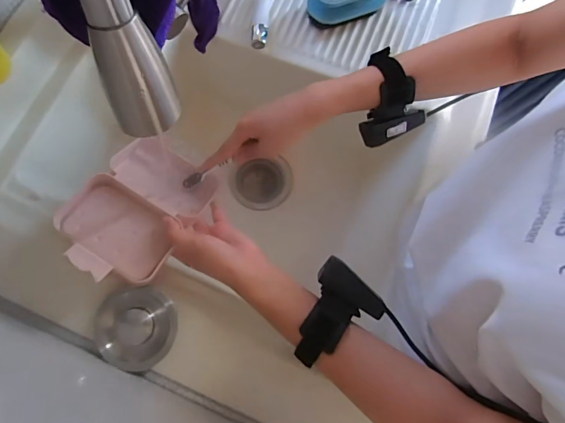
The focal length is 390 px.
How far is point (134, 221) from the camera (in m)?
0.402
